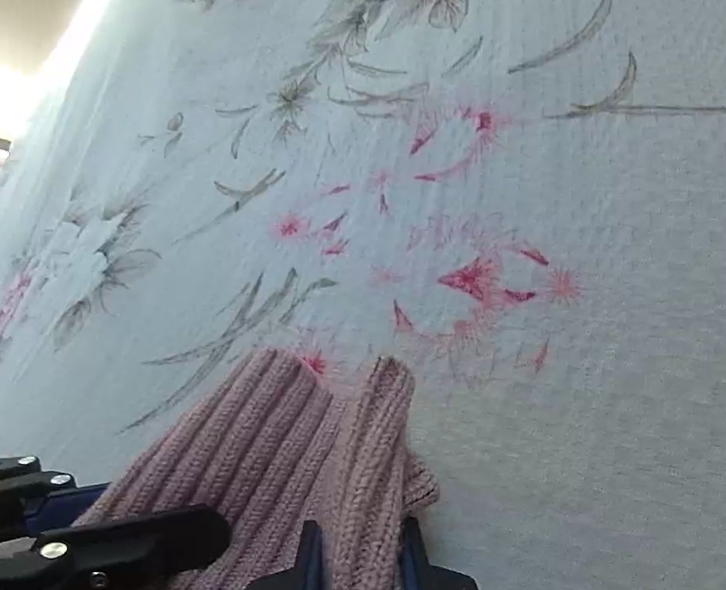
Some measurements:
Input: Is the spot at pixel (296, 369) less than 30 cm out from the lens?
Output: yes
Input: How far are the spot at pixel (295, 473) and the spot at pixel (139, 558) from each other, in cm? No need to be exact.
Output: 5 cm
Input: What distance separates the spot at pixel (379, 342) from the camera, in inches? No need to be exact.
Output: 7 in
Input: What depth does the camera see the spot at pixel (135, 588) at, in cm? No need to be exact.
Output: 10 cm
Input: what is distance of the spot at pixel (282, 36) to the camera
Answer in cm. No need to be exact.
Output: 32 cm
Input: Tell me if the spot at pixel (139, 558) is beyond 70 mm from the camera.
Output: yes
